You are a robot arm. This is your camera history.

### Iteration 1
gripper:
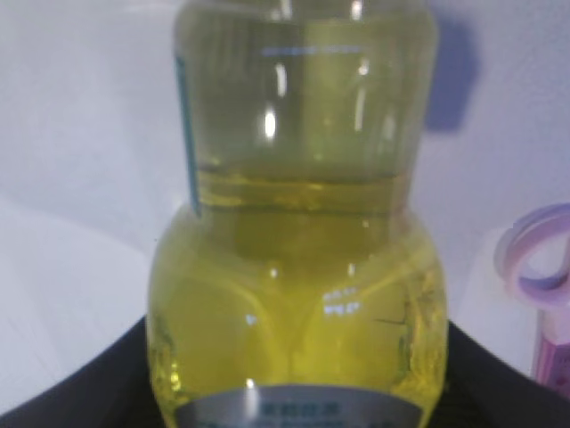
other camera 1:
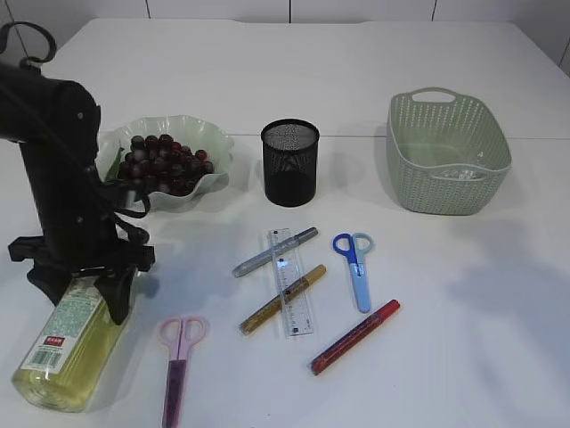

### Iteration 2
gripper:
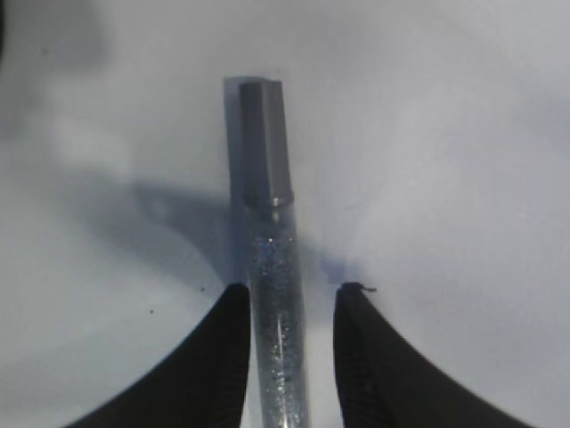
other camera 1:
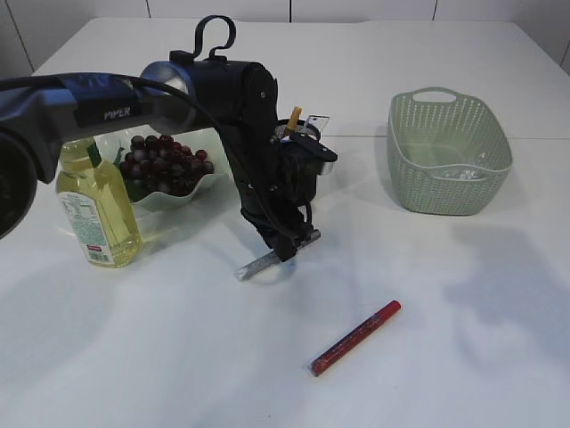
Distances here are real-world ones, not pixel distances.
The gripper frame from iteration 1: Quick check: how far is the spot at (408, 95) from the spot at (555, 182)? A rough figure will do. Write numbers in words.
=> Fifty-four millimetres
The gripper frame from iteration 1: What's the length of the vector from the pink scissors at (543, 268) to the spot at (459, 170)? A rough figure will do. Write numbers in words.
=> Fifty-one millimetres
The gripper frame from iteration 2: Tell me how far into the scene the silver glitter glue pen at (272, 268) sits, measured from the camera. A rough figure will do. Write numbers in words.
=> One hundred twenty-two millimetres
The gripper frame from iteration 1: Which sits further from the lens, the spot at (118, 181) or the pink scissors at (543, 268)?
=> The pink scissors at (543, 268)
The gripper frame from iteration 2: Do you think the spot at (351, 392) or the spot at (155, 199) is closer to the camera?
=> The spot at (351, 392)
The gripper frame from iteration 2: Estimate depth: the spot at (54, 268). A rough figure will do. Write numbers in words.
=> One hundred twenty-four millimetres
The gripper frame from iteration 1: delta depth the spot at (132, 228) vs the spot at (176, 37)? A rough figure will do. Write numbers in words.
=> Thirty-one millimetres
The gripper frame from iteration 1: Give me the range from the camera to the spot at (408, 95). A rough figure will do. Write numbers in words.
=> One hundred eight millimetres
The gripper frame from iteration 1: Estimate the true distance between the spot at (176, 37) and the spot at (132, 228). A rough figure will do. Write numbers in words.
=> Fifty-nine millimetres
